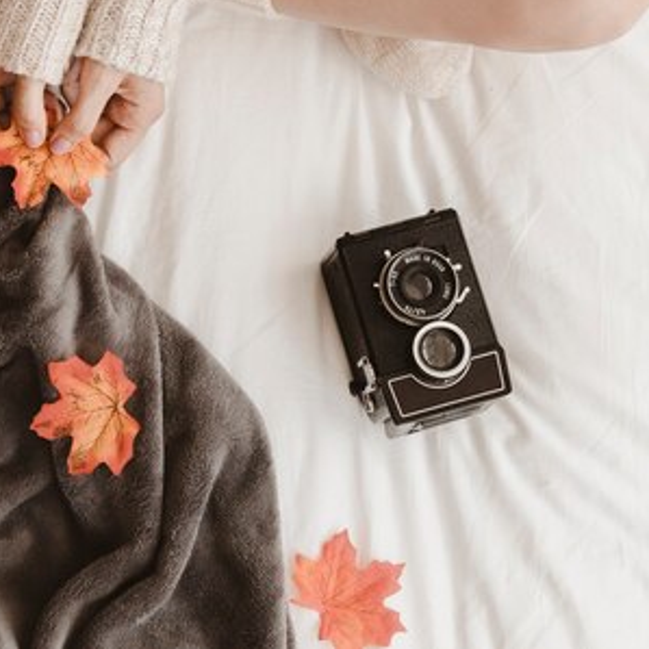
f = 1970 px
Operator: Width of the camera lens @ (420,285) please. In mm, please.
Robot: 49 millimeters
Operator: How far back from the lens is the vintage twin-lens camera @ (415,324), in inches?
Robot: 48.1 inches
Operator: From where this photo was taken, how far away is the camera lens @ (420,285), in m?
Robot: 1.227 meters
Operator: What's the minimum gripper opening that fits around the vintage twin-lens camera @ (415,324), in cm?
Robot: 9.1 centimeters
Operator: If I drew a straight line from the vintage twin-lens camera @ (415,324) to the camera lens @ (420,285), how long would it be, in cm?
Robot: 2.5 centimeters
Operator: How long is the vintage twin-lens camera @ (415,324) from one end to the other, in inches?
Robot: 5.0 inches
